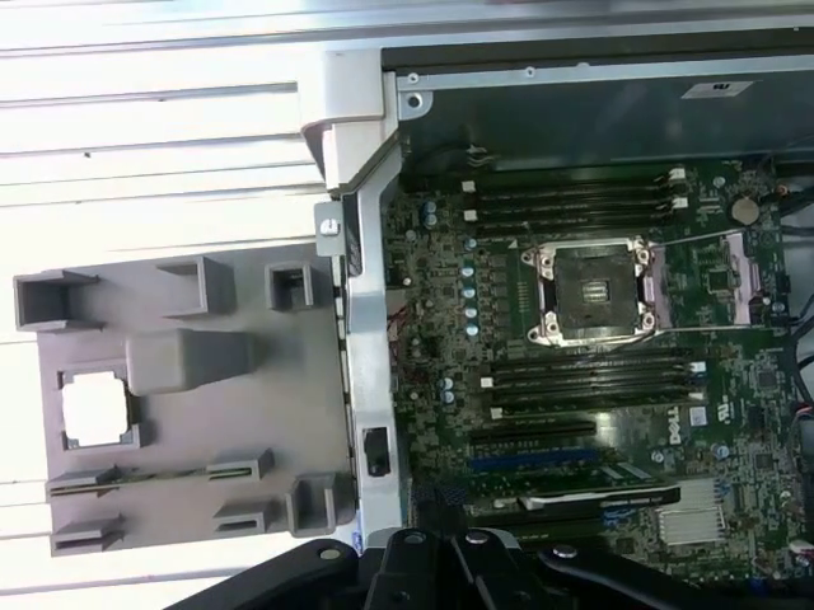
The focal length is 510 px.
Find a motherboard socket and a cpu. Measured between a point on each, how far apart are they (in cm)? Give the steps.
Motherboard socket: at (590, 292), depth ≈ 35.9 cm
Cpu: at (98, 408), depth ≈ 34.8 cm
Offset in the image plane ≈ 35.6 cm
Depth offset = 35.9 − 34.8 = 1.1 cm
Distance = √(offset in the image plane² + depth offset²) = √(35.6² + 1.1²) = 35.6 cm
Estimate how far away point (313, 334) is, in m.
0.370
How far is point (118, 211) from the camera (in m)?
0.376
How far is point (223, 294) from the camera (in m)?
0.357
